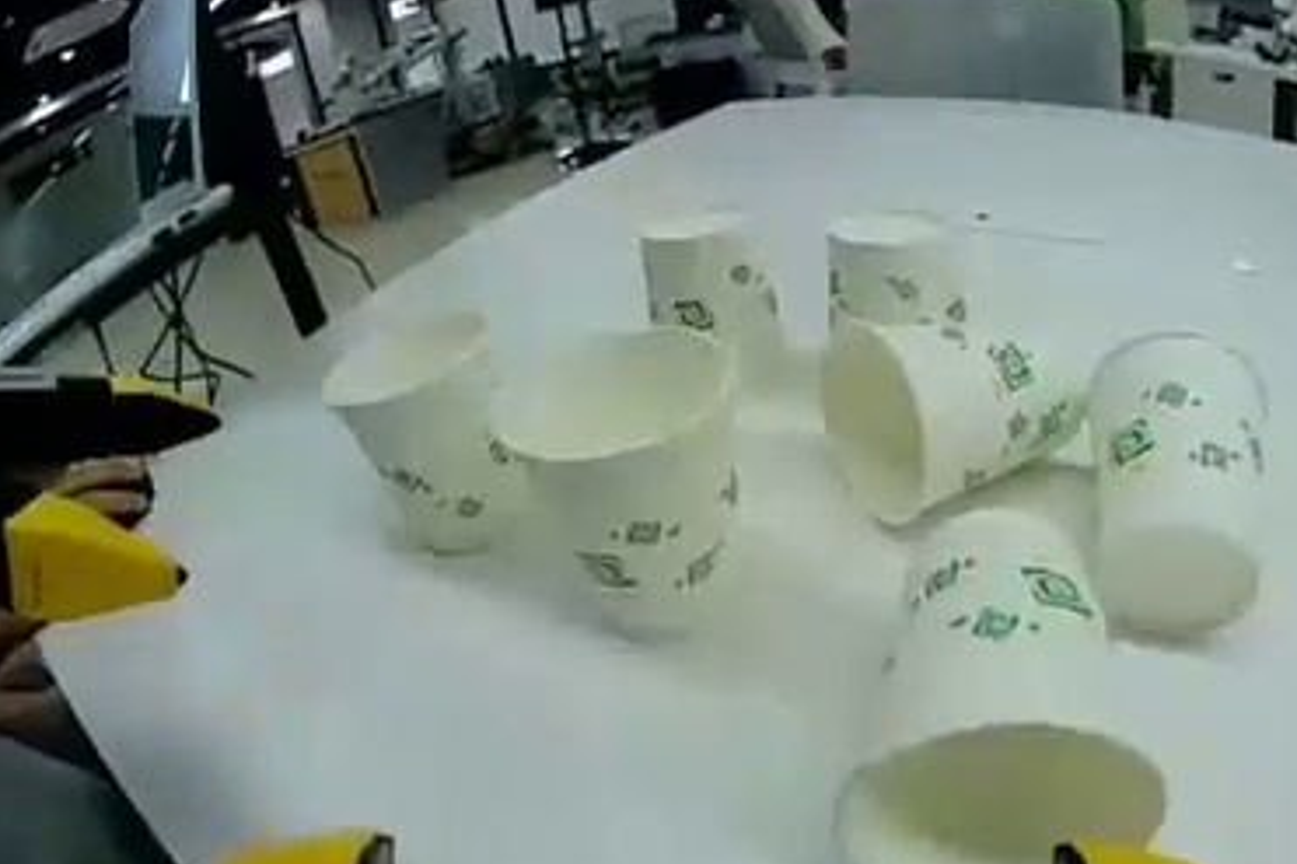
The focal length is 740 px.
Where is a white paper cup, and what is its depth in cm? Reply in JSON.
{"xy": [624, 519], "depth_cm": 20.4}
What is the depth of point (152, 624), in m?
0.295
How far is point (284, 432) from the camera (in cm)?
43.1
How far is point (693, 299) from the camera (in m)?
0.322
